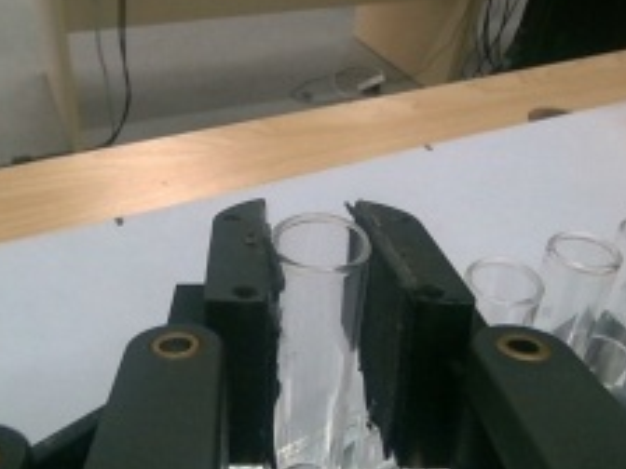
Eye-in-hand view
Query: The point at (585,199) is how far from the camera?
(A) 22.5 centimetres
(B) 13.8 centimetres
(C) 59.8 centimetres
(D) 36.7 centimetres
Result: (D)
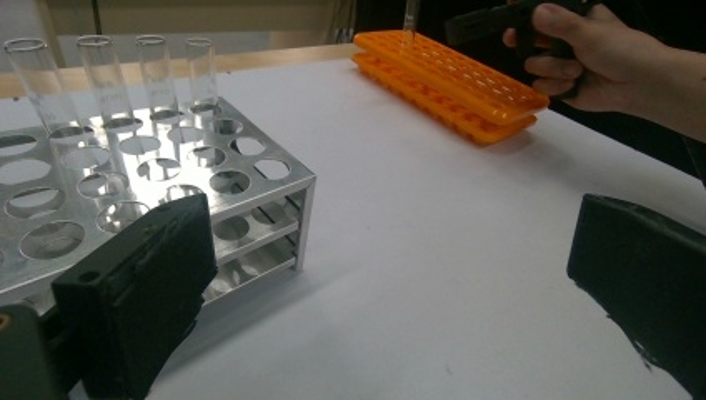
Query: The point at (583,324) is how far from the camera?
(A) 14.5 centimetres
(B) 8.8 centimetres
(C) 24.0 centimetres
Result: (C)
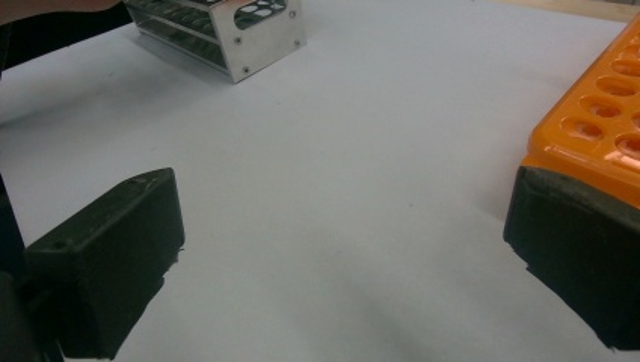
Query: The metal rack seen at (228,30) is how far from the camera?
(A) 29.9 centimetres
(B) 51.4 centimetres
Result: (A)
